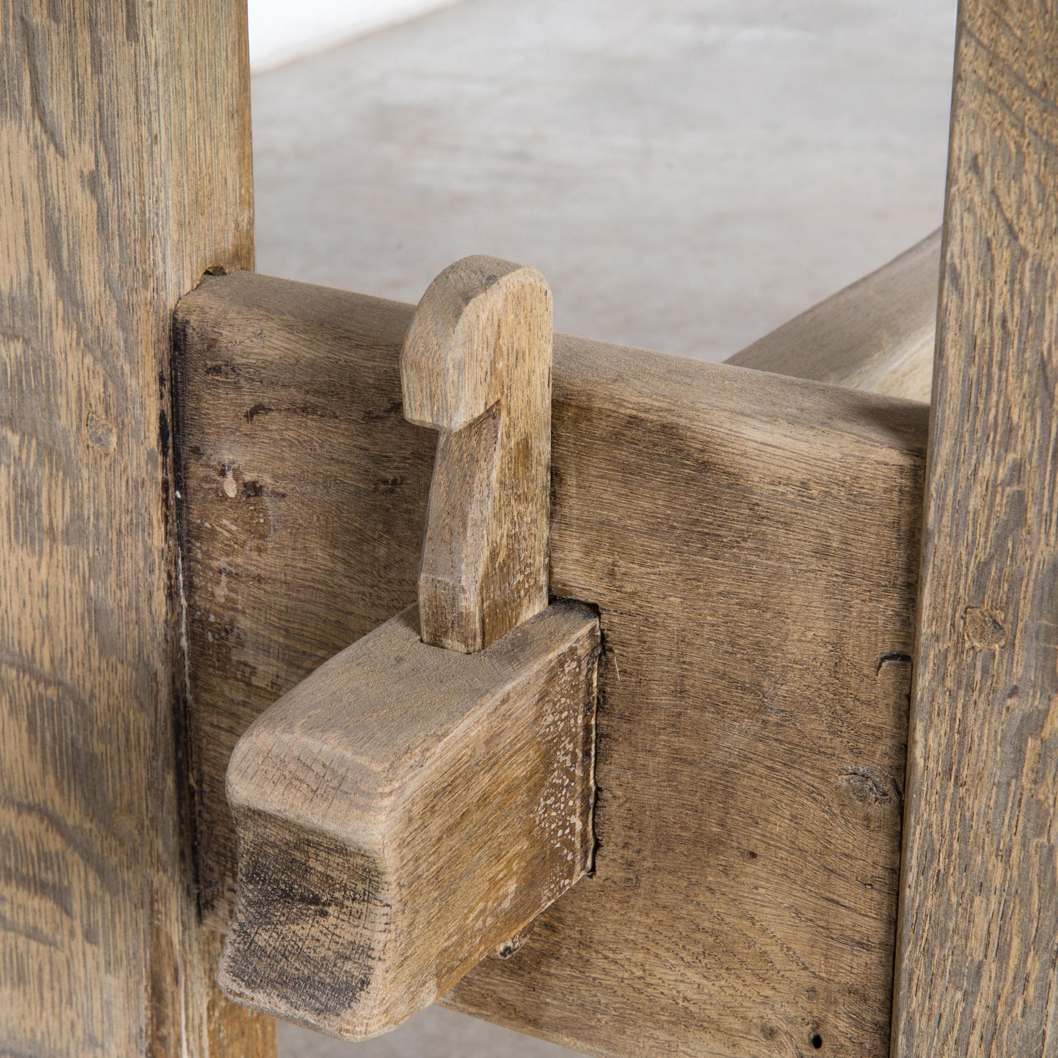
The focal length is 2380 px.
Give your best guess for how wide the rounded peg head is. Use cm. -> Roughly 3.8 cm
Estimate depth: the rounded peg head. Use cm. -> Roughly 62.9 cm
